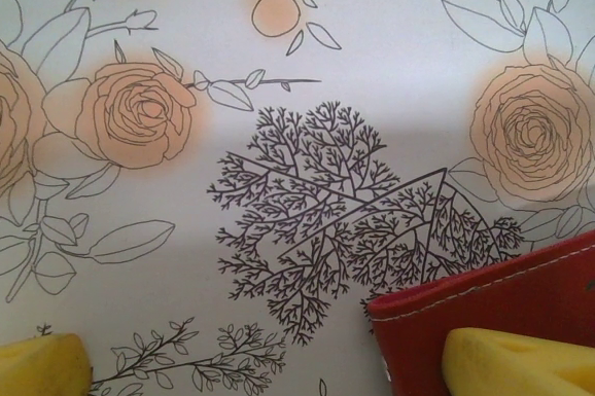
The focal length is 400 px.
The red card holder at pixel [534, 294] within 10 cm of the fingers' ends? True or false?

True

